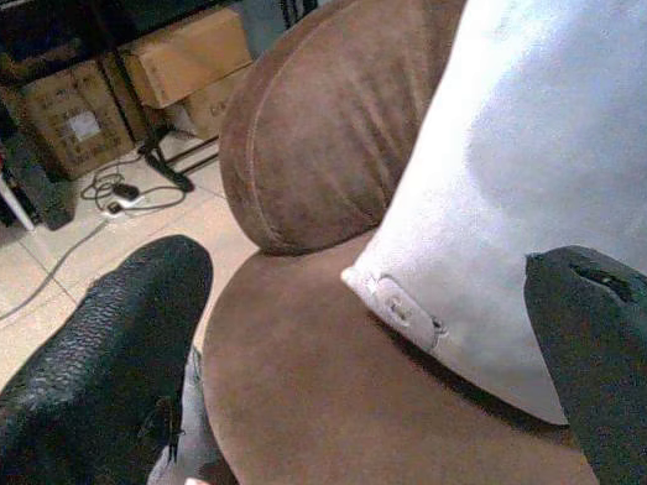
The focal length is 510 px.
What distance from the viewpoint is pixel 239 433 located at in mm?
548

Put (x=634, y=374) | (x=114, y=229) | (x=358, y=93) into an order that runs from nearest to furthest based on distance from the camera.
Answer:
(x=634, y=374) → (x=358, y=93) → (x=114, y=229)

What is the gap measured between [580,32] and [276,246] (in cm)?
53.7

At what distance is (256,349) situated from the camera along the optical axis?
0.61 meters

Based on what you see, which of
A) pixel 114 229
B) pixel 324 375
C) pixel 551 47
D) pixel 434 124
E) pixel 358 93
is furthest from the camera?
pixel 114 229

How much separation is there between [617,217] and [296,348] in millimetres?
379

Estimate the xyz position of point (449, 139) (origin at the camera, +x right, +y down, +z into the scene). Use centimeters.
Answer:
(9.1, -7.5, 35.9)

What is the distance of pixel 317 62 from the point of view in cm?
68.2

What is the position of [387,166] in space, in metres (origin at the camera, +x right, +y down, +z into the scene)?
(0.094, -0.112, 0.735)

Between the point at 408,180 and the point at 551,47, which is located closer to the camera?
the point at 551,47

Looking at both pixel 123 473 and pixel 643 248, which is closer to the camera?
pixel 123 473

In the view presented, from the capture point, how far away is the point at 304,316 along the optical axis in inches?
24.74

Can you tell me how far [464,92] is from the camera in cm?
34.3

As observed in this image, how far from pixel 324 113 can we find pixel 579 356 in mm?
638

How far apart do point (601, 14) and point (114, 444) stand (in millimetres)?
321

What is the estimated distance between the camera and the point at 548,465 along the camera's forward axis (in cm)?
43.7

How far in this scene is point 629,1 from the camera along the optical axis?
0.889ft

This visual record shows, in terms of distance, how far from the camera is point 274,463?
50.8 centimetres

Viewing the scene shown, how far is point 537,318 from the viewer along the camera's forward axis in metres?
0.10

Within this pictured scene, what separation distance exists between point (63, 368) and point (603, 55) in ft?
1.04

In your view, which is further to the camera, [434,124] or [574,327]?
[434,124]

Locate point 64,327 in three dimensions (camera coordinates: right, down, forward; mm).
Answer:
(-34, 11, 67)
